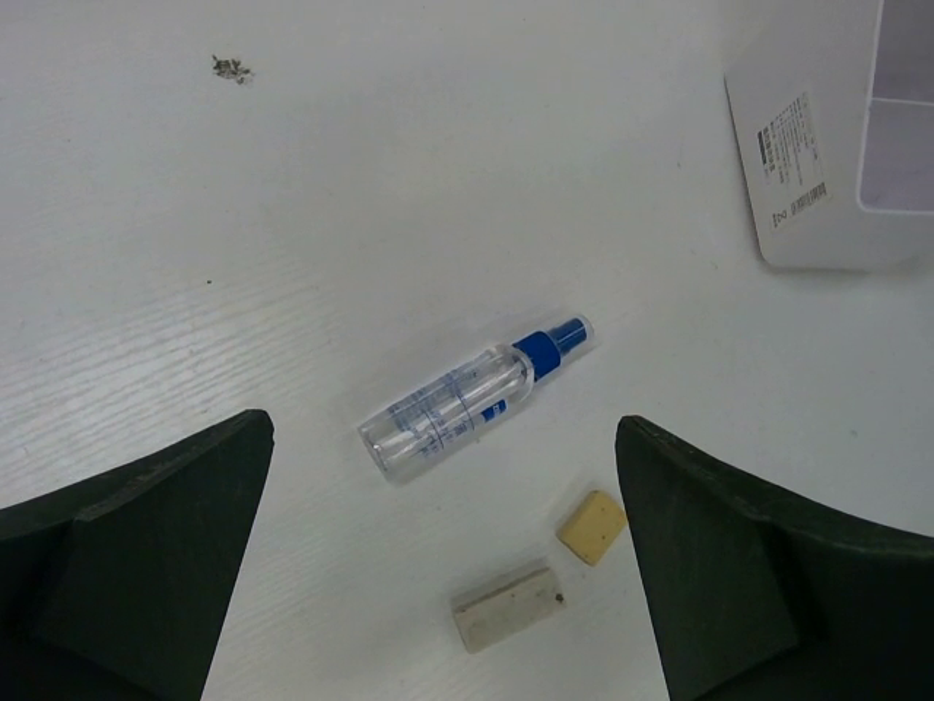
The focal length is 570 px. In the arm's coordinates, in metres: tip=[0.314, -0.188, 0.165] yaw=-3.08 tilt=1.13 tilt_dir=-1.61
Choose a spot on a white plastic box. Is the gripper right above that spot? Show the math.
White plastic box: at (817, 162)
Going straight down, the gripper lands at: (395, 457)
Gap right in the image ≈ 0.211 m
Gap up in the image ≈ 0.153 m
Image right, in the arm's axes = (cos(yaw), sin(yaw)) = (cos(-3.08), sin(-3.08)) = (-0.998, -0.062)
Image up, in the arm's axes = (-sin(yaw), cos(yaw)) = (0.062, -0.998)
Move = gap right × image right + gap up × image up = 0.211 × (-0.998, -0.062) + 0.153 × (0.062, -0.998) = (-0.201, -0.166) m
New position = tip + move = (0.314, -0.188) + (-0.201, -0.166) = (0.113, -0.354) m
Distance to move = √((-0.201)² + (-0.166)²) = 0.261 m
Lined up (within 0.02 m)? 0.261 ≥ 0.02, so no
